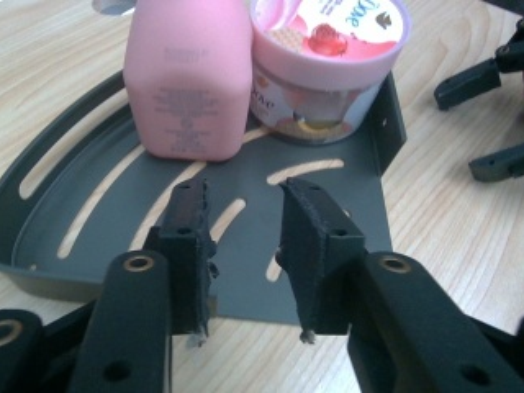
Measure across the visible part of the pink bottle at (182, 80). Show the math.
True size ≈ 6.6 cm
Edge pixels: (125, 80), (251, 80)
Size in pixels = 251 - 125 = 126 px
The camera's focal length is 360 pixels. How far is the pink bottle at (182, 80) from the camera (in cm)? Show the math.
Depth = focal length × true size / size in pixels = 360 × 6.6 / 126 = 18.9 cm
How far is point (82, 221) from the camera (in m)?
0.22
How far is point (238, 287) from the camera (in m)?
0.20
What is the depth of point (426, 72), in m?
0.30
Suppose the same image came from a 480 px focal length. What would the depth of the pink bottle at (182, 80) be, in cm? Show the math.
Depth = focal length × true size / size in pixels = 480 × 6.6 / 126 = 25.1 cm
